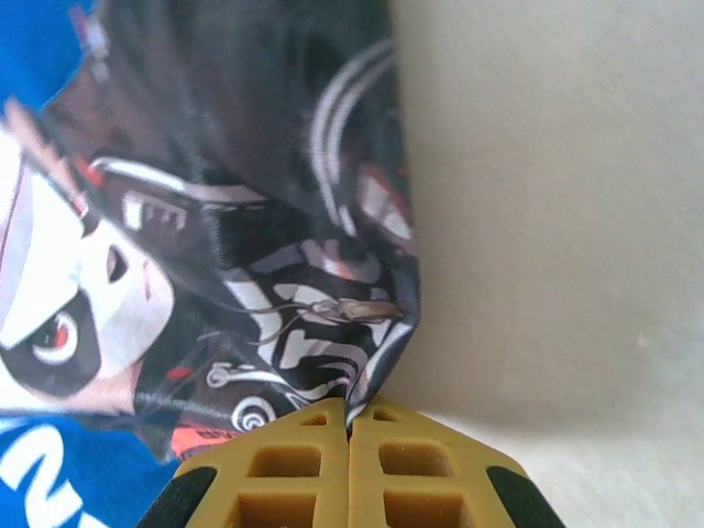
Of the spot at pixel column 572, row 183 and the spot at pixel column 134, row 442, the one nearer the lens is the spot at pixel column 572, row 183.
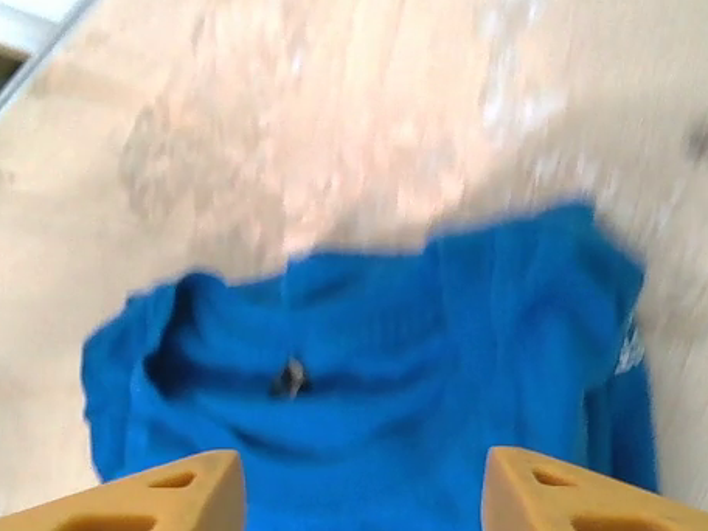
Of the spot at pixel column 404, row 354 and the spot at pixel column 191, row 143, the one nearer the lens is the spot at pixel column 404, row 354.
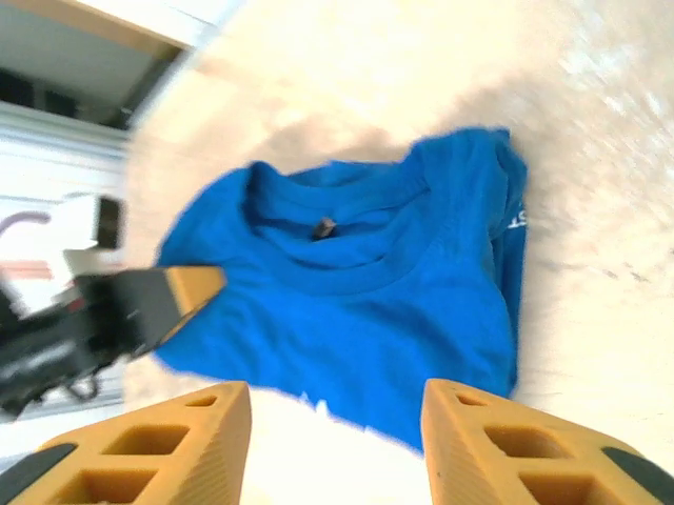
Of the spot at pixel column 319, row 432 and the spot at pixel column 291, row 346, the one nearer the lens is the spot at pixel column 291, row 346.
